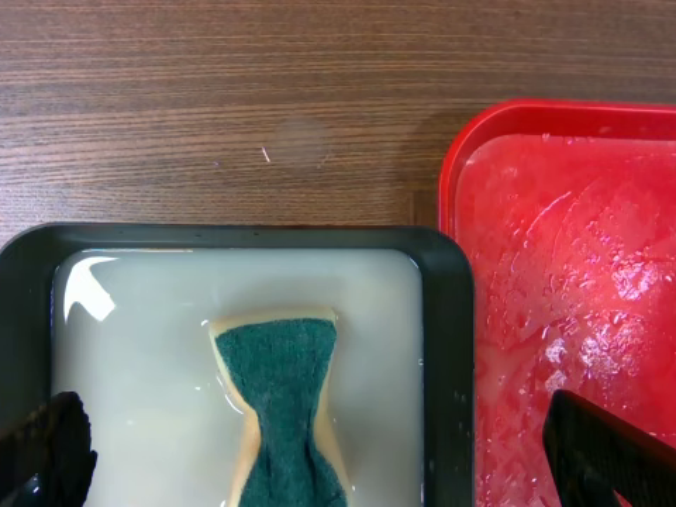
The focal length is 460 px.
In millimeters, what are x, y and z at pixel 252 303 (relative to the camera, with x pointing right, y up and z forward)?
(-40, -23, 211)

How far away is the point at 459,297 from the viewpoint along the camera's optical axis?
0.197 m

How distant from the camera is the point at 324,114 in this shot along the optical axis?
8.82 inches

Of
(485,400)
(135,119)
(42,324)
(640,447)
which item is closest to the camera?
(640,447)

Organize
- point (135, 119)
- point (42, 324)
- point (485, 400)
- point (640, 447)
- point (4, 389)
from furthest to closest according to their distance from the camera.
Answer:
point (485, 400) → point (135, 119) → point (42, 324) → point (4, 389) → point (640, 447)

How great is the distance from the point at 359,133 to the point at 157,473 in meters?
0.186

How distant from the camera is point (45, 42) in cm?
20.1

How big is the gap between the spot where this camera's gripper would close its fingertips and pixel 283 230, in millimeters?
105

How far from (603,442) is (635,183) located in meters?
0.218

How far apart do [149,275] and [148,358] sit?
3.8 cm

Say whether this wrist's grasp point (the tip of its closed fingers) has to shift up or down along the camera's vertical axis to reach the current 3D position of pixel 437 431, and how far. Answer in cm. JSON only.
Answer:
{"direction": "down", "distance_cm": 4.8}

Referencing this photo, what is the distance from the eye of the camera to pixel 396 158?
0.230 metres

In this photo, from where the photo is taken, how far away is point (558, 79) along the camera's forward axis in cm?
24.8

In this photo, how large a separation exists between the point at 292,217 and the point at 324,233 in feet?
0.091

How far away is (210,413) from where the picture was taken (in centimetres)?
20.7

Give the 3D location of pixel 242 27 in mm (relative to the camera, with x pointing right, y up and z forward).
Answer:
(-46, 109, 218)

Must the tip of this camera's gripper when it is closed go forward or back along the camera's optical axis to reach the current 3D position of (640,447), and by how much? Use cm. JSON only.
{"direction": "back", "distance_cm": 2.4}

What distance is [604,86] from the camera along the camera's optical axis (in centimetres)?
25.3

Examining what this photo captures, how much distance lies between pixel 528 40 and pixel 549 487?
0.767 feet

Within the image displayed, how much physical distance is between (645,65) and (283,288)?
23.3 cm

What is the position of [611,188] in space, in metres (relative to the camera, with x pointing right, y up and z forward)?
(0.145, 0.035, 0.248)

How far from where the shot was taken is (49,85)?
20.1 cm

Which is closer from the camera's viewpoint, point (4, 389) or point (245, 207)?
point (4, 389)

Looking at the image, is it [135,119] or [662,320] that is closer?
[135,119]

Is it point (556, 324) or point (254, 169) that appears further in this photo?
point (556, 324)

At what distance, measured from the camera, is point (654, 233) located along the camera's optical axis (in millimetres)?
252

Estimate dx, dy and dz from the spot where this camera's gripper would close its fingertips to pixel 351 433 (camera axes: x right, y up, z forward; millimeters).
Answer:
(11, -52, 123)
